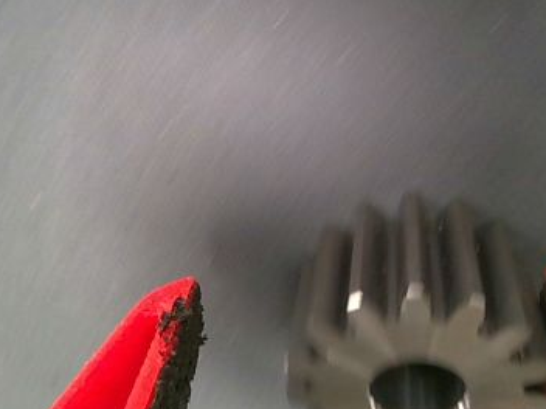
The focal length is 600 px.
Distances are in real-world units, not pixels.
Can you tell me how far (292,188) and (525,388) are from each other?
4.7 cm

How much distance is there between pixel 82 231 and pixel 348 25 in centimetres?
6.4

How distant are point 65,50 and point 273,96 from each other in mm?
33

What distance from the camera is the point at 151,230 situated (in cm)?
11.3

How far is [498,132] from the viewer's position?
0.293 ft

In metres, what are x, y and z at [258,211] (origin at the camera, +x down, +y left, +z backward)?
(0.001, 0.002, -0.106)

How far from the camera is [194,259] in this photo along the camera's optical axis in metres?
0.115

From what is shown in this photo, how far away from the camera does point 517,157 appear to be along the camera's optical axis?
0.299ft

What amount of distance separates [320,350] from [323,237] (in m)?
0.023

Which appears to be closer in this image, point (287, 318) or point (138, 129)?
point (138, 129)

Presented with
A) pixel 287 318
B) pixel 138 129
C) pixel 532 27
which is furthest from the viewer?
pixel 287 318

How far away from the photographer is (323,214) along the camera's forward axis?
0.104m

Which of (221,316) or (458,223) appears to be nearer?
(458,223)

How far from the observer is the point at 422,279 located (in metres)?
0.083

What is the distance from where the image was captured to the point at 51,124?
0.103m

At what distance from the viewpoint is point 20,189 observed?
0.369ft

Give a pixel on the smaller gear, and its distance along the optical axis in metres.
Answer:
(414, 367), 0.095 metres

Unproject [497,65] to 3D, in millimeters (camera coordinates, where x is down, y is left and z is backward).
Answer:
(-20, -33, -83)
